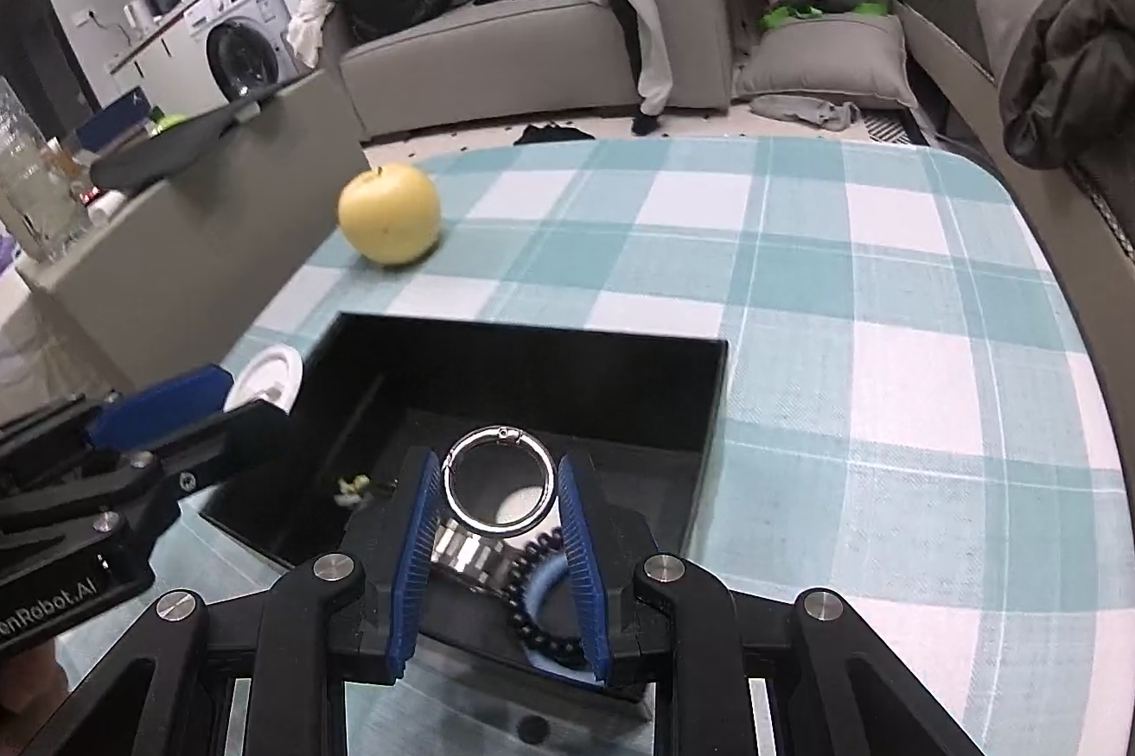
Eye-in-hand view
<question>On screen, must the white washing machine @ (237, 22) move down or up to reach the black box @ (386, 385)?</question>
<answer>down</answer>
<question>what sideways direction should the white washing machine @ (237, 22) move in to be centred in the image horizontally?</question>
<answer>right</answer>
<question>Thinking about the yellow apple @ (391, 206), would the white washing machine @ (237, 22) need to go farther away from the camera or closer to the camera to end up in the same spot?</question>
<answer>closer</answer>
<question>vertically in the picture, does the black box @ (386, 385) go down or up to reach the yellow apple @ (391, 206)?</question>
<answer>up</answer>
<question>Robot gripper fingers open to 10 centimetres: is the yellow apple @ (391, 206) narrow enough to fit between them? Reply YES or NO.</question>
<answer>YES.</answer>
